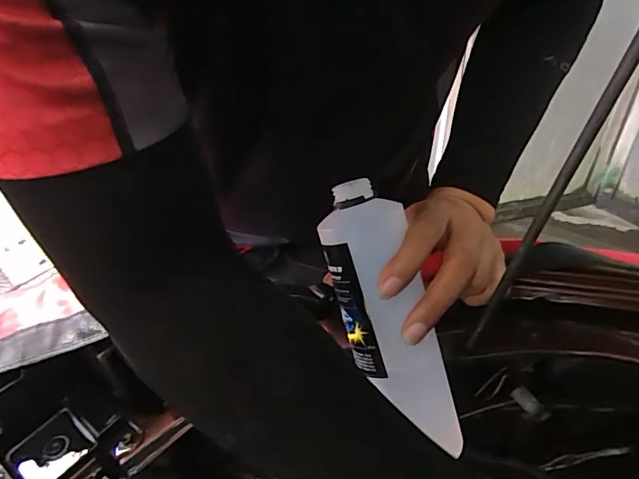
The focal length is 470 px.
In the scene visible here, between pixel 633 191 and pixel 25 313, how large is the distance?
1.914 m

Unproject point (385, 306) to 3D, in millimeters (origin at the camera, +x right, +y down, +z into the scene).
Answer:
(44, 45, 313)

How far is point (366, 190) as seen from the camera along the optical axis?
31.7 cm

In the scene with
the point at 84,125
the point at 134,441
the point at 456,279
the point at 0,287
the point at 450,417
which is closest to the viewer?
the point at 84,125

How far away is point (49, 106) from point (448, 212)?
25.6 cm

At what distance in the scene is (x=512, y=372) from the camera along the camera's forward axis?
0.467 meters

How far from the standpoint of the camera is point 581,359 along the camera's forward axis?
18.30 inches

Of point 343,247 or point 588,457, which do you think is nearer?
point 343,247

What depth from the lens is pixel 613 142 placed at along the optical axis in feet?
5.505

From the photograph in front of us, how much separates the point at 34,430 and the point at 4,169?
356mm

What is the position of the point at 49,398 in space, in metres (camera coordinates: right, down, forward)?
(-0.261, 0.154, 0.451)

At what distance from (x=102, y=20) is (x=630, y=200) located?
1977mm

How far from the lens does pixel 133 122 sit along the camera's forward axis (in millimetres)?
189

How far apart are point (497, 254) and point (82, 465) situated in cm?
40.3

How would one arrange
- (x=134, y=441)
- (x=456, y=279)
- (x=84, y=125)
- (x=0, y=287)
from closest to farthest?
(x=84, y=125), (x=456, y=279), (x=134, y=441), (x=0, y=287)

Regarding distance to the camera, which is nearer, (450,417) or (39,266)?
(450,417)

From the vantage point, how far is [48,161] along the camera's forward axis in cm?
18.3

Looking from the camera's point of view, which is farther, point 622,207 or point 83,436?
point 622,207

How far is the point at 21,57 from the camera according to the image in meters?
0.166

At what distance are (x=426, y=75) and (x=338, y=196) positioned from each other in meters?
0.118

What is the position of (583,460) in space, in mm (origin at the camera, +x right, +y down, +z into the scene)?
(213, 179, 377)

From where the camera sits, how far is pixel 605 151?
169.8 centimetres

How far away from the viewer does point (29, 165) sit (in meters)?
0.183
